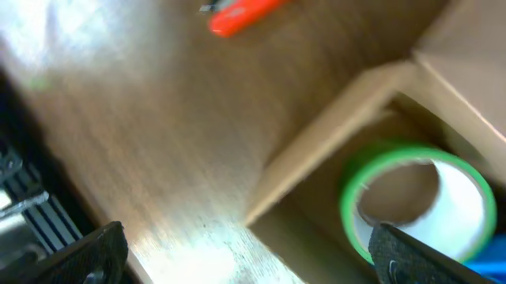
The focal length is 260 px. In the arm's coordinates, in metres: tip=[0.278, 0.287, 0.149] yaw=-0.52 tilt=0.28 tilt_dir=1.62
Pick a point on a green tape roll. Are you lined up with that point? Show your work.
Green tape roll: pixel (471, 214)
Where the gripper would land: (276, 145)
Offset right in the image ≈ 0.133 m
Offset up in the image ≈ -0.027 m
Image right, in the arm's axes = (cos(yaw), sin(yaw)) = (cos(-0.52), sin(-0.52)) = (0.868, -0.497)
Image up, in the arm's axes = (-sin(yaw), cos(yaw)) = (0.497, 0.868)
Move = offset right · image right + offset up · image up = 0.133 · (0.868, -0.497) + (-0.027) · (0.497, 0.868) = (0.102, -0.090) m
New position = tip + move = (0.278, 0.287) + (0.102, -0.090) = (0.380, 0.197) m
Length of the move = √(0.102² + (-0.090)²) = 0.136 m
Lined up (within 0.02 m)? 0.136 ≥ 0.02, so no
